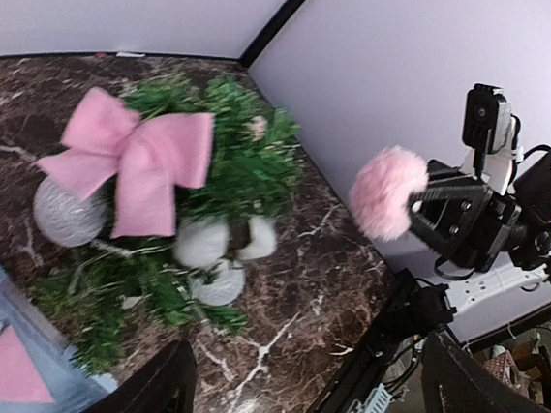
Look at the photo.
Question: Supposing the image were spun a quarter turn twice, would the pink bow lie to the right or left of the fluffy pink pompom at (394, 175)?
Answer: Right.

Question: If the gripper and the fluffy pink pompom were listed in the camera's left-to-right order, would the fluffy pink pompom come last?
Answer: Yes.

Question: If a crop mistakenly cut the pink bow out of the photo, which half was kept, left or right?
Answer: Right.

